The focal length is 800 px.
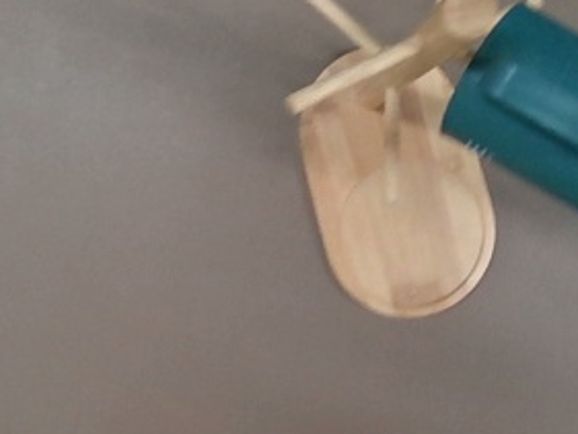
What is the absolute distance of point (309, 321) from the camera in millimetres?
660

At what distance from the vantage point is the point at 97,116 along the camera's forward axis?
0.65 meters

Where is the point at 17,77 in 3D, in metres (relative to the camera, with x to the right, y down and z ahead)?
(-0.217, -0.110, 0.642)

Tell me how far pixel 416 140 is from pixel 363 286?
124mm

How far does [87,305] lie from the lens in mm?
649

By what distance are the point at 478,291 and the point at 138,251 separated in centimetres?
28.3

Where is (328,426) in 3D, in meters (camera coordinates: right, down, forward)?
(0.033, 0.178, 0.663)

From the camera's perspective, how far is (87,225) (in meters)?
0.65

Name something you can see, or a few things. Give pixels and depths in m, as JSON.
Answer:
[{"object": "cup", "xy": [556, 107], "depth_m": 0.381}]

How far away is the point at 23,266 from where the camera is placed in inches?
25.39

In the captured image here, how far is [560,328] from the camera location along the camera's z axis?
0.67m

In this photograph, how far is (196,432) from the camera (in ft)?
2.15

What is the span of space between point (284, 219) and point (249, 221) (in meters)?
0.03

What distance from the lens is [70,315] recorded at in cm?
64.8

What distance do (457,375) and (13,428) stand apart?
378mm
